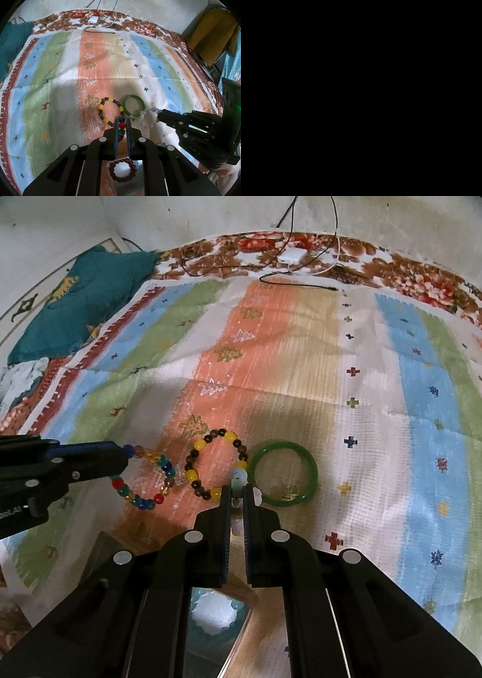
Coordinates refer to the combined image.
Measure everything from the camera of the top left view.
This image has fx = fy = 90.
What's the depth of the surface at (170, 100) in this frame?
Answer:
13.7 in
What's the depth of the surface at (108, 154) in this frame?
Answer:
2.6 in
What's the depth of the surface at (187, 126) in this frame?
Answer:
4.4 in
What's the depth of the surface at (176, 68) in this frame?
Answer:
20.4 in
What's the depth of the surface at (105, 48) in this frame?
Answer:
14.9 in
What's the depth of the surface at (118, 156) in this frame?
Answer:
7.9 in
